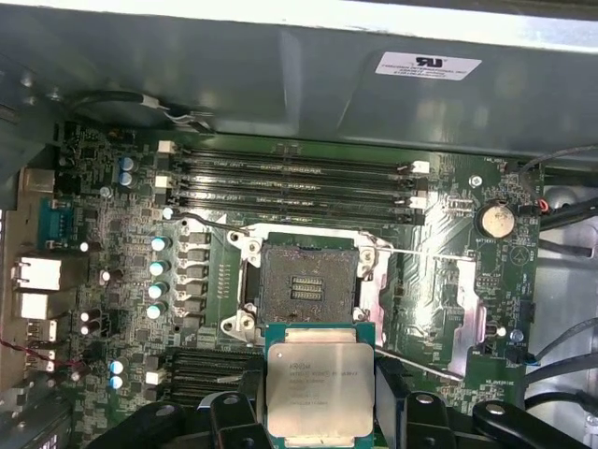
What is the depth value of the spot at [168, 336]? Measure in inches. 9 inches.
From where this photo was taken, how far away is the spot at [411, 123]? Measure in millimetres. 185 millimetres.
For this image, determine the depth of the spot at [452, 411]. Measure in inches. 4 inches.
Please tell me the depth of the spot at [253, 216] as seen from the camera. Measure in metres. 0.23 metres.
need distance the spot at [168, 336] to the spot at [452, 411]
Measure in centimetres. 18 centimetres.
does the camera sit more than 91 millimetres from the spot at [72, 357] Yes.
